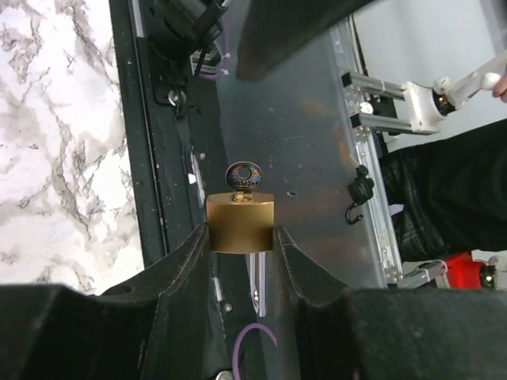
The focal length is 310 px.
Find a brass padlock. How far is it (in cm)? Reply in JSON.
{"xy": [242, 214], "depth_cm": 13.5}
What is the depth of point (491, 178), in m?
0.797
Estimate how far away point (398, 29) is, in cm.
214.4
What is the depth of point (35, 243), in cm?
34.8
